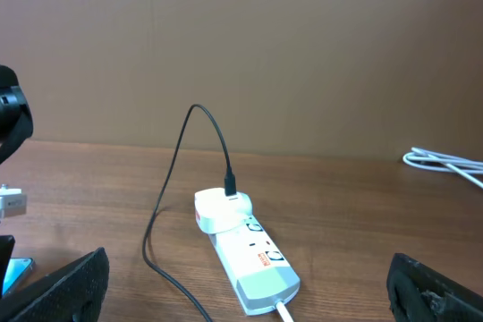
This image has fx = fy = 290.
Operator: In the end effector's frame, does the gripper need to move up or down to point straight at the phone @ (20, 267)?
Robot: Down.
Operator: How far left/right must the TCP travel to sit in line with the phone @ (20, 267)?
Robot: 251 millimetres left.
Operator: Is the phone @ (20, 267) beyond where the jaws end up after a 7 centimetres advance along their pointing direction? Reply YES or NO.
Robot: YES.
